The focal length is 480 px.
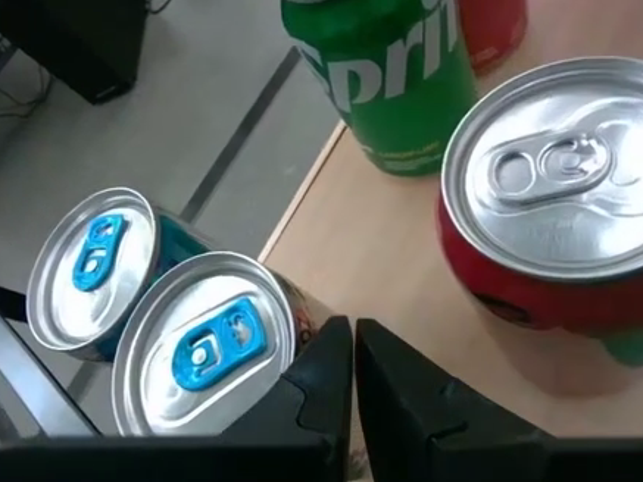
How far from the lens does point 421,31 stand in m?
0.174

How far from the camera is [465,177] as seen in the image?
0.110 metres

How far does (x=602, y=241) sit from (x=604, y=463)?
6.7cm

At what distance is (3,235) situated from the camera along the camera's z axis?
211.4 centimetres

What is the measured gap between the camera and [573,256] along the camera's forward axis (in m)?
0.092

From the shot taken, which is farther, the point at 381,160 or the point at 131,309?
the point at 381,160

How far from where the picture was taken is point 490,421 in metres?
0.061

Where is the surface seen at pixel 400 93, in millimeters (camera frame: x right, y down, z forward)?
(32, -59, 194)

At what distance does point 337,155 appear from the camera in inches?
11.36

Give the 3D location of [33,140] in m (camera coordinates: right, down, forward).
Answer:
(-1.450, -0.507, 2.353)

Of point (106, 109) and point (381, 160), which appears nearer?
point (381, 160)

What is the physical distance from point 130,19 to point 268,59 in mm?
914

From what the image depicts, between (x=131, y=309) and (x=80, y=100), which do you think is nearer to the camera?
(x=131, y=309)

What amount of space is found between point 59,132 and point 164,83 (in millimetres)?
648

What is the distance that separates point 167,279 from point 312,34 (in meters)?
0.107

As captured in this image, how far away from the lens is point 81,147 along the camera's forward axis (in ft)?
6.950

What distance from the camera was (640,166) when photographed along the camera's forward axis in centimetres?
9.4

